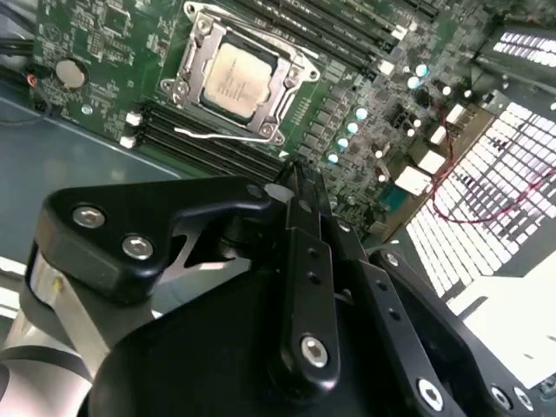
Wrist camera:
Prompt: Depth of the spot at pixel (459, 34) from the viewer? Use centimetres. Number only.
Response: 23.3

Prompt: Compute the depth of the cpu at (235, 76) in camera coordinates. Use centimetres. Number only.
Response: 24.6

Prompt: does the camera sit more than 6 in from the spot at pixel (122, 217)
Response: nope

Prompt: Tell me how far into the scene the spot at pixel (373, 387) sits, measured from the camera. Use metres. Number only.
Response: 0.071

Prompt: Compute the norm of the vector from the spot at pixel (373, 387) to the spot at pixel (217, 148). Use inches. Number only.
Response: 9.3

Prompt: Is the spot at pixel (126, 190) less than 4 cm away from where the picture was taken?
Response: nope

